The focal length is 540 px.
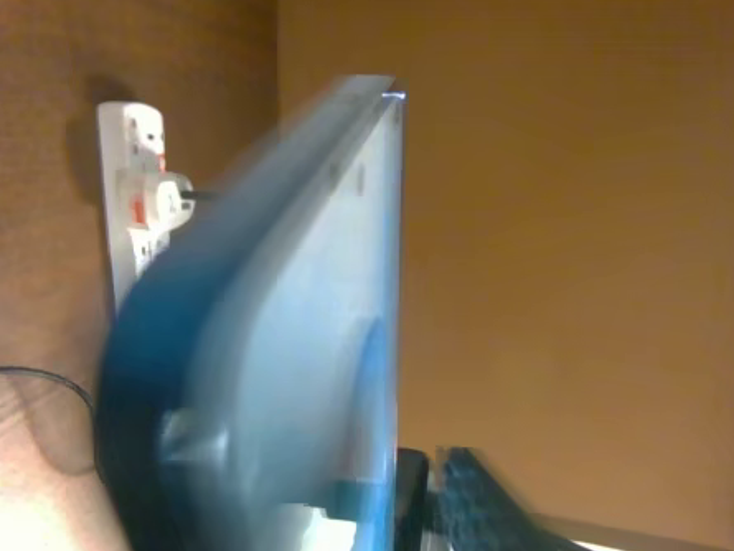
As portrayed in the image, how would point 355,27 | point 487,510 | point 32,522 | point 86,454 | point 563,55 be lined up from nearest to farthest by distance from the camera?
point 487,510 → point 32,522 → point 86,454 → point 563,55 → point 355,27

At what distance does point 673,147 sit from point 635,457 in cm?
46.5

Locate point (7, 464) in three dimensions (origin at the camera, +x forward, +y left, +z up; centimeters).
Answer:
(38.5, 25.6, -13.5)

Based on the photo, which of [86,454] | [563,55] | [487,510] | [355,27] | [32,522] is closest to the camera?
[487,510]

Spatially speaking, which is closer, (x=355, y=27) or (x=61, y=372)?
(x=61, y=372)

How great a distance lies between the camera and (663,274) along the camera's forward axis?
739 mm

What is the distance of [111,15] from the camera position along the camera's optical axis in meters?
0.456

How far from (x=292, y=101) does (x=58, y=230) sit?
493 millimetres

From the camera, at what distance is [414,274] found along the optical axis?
83.7 centimetres

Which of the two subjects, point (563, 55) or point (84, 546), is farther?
point (563, 55)

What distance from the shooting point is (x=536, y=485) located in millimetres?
860

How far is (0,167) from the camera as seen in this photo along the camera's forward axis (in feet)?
1.194

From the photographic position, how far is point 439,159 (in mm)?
789

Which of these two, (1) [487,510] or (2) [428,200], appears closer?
(1) [487,510]

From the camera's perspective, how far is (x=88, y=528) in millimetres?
474

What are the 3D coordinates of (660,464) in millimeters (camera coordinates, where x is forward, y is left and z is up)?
(798, -451, -290)

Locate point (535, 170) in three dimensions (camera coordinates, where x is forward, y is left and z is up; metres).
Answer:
(0.756, -0.240, 0.149)

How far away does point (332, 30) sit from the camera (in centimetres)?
79.3

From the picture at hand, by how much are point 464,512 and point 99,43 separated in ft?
1.596

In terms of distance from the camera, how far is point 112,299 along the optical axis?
1.592 feet

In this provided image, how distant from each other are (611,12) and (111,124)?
62.3 centimetres

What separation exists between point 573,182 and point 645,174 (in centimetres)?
9.5

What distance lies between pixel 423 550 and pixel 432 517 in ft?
0.040
